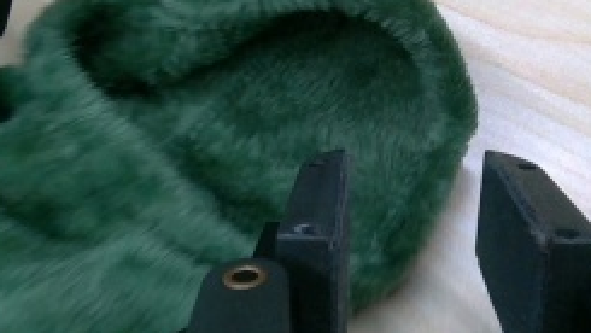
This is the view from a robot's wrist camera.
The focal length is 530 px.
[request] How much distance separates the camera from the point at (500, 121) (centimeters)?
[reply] about 15.7 centimeters
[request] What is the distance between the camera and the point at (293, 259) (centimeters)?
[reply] about 7.1 centimeters
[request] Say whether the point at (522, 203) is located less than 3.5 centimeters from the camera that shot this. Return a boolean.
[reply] false
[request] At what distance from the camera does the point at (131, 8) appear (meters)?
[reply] about 0.155 meters
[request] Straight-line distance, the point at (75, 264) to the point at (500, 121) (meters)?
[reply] about 0.121 meters
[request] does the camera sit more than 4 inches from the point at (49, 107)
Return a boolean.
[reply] true
